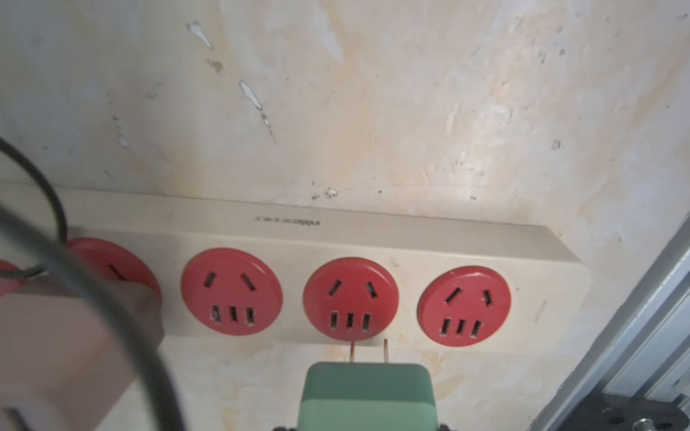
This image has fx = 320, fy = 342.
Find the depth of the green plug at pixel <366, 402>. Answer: approx. 8.0 centimeters
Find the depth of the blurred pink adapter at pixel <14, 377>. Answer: approx. 6.9 centimeters
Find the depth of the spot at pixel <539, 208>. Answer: approx. 13.5 centimeters
